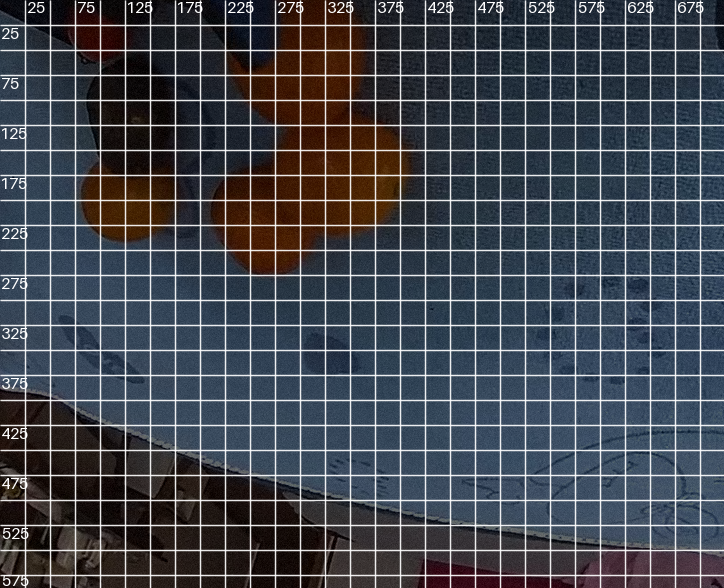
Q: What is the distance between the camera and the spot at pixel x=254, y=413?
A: 0.371 m
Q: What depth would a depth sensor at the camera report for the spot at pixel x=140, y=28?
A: 0.173 m
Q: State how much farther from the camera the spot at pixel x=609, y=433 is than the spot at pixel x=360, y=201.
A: 0.097 m
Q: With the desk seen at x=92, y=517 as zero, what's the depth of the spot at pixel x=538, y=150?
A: -1.760 m
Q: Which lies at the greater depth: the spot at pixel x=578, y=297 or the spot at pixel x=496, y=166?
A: the spot at pixel x=578, y=297
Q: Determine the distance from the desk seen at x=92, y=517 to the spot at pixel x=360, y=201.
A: 2.244 m
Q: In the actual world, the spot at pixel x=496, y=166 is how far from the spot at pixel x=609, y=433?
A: 0.161 m
